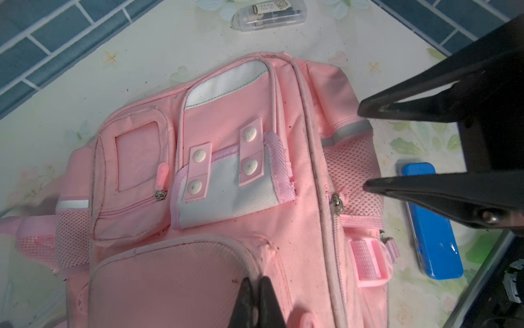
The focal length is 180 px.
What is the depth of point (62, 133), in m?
0.315
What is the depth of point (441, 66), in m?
0.107
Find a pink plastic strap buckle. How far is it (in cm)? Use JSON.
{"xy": [199, 172], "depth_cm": 18.2}
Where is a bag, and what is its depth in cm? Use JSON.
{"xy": [211, 190], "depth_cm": 16.6}
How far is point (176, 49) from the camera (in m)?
0.353
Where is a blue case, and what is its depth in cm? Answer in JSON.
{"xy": [439, 257], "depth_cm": 26.0}
